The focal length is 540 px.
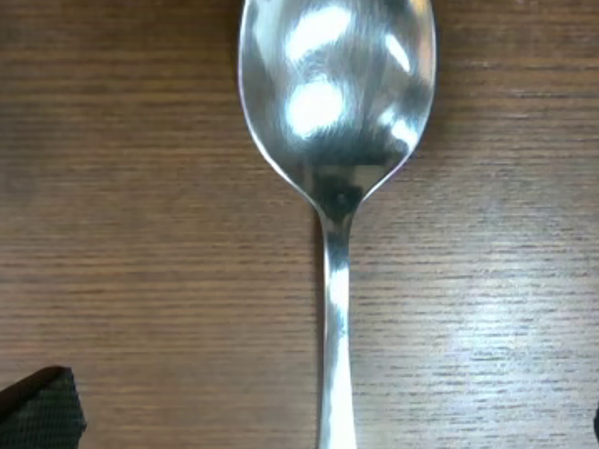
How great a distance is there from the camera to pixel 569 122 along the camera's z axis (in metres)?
0.123

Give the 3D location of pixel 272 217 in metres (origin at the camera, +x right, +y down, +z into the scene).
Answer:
(-0.006, -0.002, 0.134)

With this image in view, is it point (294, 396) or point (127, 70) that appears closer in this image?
point (127, 70)

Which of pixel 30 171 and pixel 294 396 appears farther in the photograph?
pixel 294 396

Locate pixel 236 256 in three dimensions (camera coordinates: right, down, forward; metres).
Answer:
(-0.016, 0.008, 0.139)

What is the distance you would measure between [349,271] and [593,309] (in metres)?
0.068

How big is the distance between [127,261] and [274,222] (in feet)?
0.127

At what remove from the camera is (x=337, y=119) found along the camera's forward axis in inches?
4.31

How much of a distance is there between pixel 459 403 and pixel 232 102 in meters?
0.106

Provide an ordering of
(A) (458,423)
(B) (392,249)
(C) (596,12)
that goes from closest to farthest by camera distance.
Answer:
(C) (596,12) < (B) (392,249) < (A) (458,423)

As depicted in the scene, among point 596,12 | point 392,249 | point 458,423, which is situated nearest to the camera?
point 596,12

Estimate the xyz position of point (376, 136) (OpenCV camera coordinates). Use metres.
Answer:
(0.016, -0.019, 0.112)

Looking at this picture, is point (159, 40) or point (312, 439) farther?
point (312, 439)

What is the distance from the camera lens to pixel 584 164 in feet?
0.418

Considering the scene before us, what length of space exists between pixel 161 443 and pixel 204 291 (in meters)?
0.053

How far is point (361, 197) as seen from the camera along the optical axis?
12.4cm

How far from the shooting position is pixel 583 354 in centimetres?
15.0

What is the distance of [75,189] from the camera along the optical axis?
0.132m

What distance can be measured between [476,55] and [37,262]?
118 mm

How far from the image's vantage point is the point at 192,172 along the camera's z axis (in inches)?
5.12

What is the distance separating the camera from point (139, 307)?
145 millimetres

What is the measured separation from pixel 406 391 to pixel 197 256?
71mm

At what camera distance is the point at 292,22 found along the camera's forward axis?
9.9 centimetres
